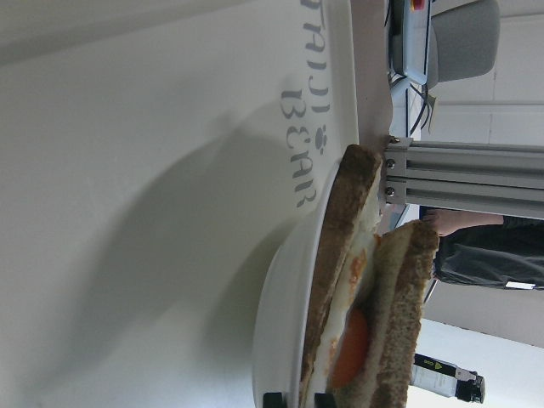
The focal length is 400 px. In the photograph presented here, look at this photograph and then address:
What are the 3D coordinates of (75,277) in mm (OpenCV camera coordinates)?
(-64, 23, 129)

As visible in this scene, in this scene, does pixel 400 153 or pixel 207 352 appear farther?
pixel 400 153

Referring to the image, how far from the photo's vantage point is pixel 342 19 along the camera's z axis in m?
0.267

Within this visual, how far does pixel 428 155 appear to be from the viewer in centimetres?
39.0

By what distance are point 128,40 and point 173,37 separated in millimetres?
22

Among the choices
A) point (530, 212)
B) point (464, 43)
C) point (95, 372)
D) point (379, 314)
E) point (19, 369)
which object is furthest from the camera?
point (464, 43)

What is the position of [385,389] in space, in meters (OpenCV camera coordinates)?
(0.051, 0.083, 0.178)

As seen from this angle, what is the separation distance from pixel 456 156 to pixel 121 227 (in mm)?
332

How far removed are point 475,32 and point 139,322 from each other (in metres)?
1.961

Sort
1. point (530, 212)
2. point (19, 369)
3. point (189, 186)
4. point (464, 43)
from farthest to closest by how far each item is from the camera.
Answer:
1. point (464, 43)
2. point (530, 212)
3. point (189, 186)
4. point (19, 369)

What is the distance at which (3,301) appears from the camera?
0.363 ft

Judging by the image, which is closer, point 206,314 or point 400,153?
point 206,314

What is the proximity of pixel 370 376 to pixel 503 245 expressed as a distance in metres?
1.302

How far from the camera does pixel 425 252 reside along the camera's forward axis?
0.190 m

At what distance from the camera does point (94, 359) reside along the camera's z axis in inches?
5.48

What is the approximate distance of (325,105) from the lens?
0.278 m

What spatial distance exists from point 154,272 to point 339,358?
0.095m

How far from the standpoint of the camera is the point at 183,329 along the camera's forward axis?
0.179m

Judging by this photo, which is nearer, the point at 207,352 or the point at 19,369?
the point at 19,369

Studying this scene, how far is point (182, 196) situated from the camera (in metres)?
0.168

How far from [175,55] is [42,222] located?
0.262 feet

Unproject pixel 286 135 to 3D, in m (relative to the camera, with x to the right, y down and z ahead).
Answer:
(0.009, -0.043, 0.238)

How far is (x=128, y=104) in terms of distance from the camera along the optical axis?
0.455 ft
